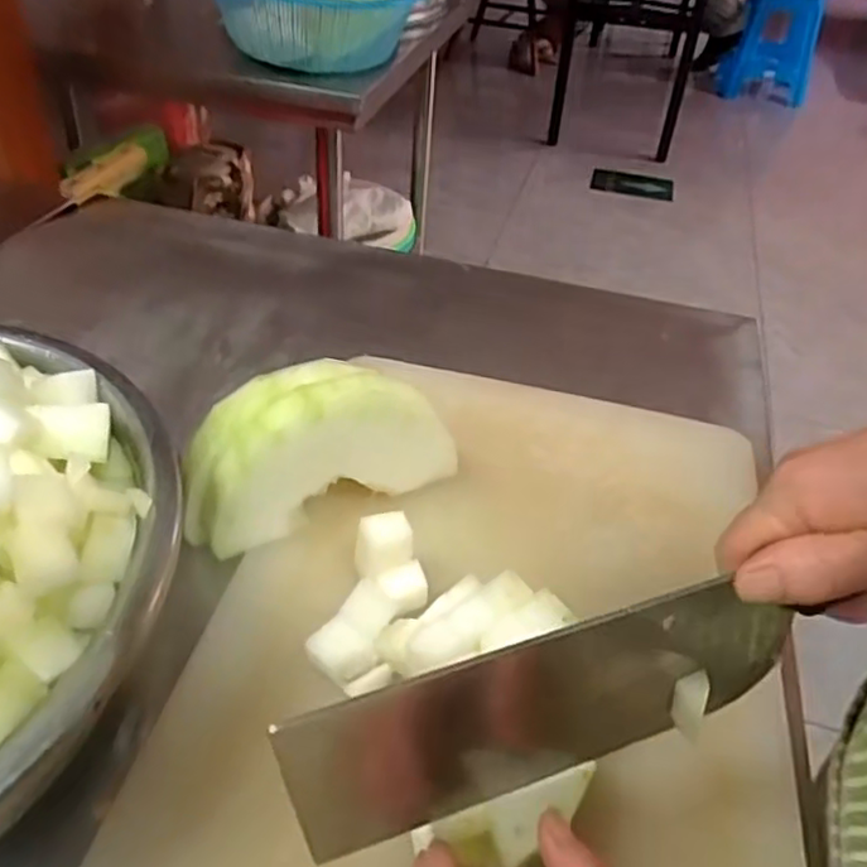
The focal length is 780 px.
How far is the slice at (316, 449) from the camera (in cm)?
49.7
